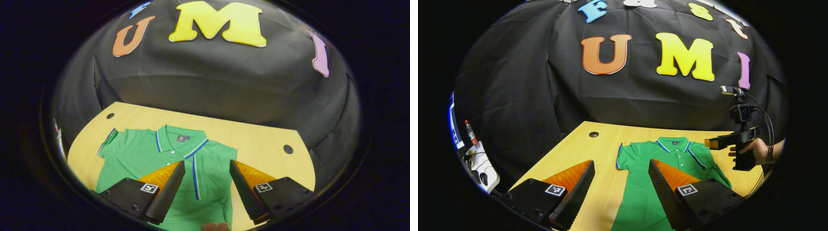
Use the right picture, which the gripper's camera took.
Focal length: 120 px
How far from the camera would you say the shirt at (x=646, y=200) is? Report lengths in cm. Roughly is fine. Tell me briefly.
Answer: Around 22 centimetres.
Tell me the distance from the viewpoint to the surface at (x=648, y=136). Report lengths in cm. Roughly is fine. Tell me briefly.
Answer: Maybe 57 centimetres.
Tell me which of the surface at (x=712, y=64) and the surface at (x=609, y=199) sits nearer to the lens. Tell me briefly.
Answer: The surface at (x=609, y=199), it seems.
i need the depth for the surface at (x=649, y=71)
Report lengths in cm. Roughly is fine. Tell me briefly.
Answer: Depth: 55 centimetres.
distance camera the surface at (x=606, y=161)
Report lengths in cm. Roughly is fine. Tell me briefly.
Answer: Roughly 39 centimetres.
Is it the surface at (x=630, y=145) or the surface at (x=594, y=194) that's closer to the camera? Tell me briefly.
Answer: The surface at (x=594, y=194) is closest.
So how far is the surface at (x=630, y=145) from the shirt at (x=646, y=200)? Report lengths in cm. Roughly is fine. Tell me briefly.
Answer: It comes to 30 centimetres.
